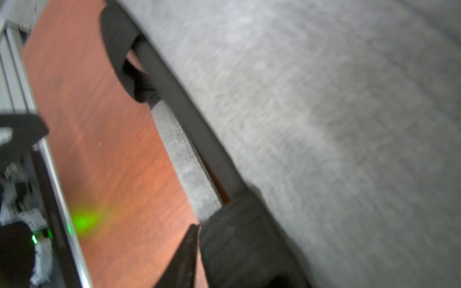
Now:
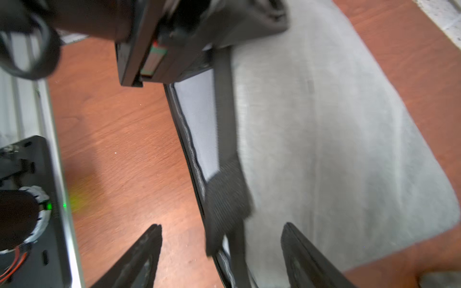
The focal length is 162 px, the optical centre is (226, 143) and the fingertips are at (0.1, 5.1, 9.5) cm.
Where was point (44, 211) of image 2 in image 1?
[39, 241]
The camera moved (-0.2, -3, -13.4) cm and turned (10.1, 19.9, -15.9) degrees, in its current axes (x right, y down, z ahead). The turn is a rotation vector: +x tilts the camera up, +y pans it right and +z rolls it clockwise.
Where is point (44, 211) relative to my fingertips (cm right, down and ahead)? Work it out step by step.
Match in image 1: (39, 241)
Lens distortion: small
Without the rotation = (39, 241) rotated by (-10.1, -19.9, 15.9) degrees = (-347, 274)
Shift in x = -347 - 44 = -391 px
Pixels from centre = -347 - 226 = -573 px
Depth = (focal length · move right - pixels from centre · move ahead) / shift = (162 · (-0.2) - (-573) · (-13.4)) / (-391) = (-32.4 - 7678.2) / (-391) = -7710.6 / (-391) = 19.7 cm
Right of the camera ≈ -22.2 cm
Down from the camera ≈ 7.7 cm
From the fingertips = (right, down, depth) - fingertips = (-22.2, 7.7, 19.7) - (0.1, 5.1, 9.5) = (-22.3, 2.6, 10.2) cm
Would the fingertips close on that exact spot? no
